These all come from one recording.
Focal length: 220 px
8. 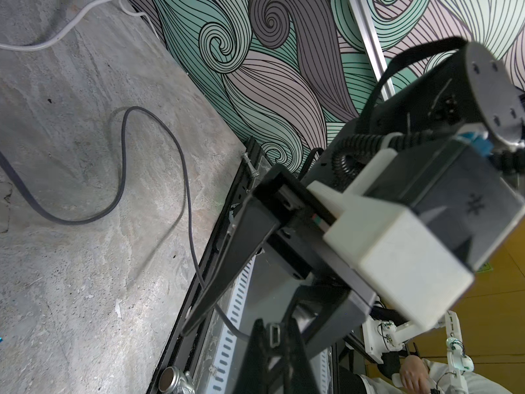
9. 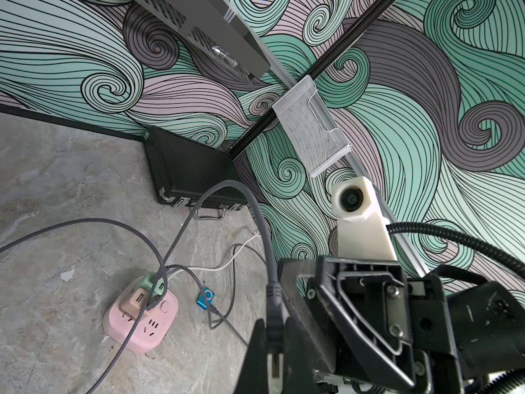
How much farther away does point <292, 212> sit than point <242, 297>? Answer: 23.1 cm.
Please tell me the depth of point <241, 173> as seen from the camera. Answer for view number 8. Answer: 60.6 cm.
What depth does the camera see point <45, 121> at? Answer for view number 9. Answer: 49.1 cm.
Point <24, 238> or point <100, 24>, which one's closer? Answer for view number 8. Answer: Point <24, 238>.
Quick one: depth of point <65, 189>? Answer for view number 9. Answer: 43.8 cm.
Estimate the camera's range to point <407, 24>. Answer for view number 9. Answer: 63.4 cm.
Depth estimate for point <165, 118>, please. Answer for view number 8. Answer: 47.2 cm.
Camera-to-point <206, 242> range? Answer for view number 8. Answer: 44.4 cm.
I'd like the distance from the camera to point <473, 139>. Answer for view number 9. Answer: 55.8 cm.
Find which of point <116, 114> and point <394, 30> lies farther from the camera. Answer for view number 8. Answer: Point <394, 30>.
